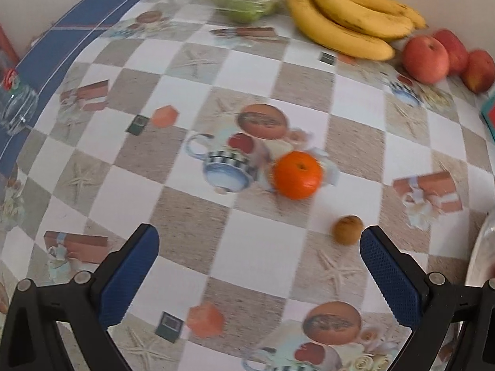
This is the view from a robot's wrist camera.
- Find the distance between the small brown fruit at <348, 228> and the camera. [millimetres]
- 175 millimetres.
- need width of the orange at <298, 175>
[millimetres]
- 39 millimetres.
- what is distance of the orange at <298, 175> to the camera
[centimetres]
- 18.5 centimetres.
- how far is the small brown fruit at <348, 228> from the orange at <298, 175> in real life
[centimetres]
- 5.9 centimetres.
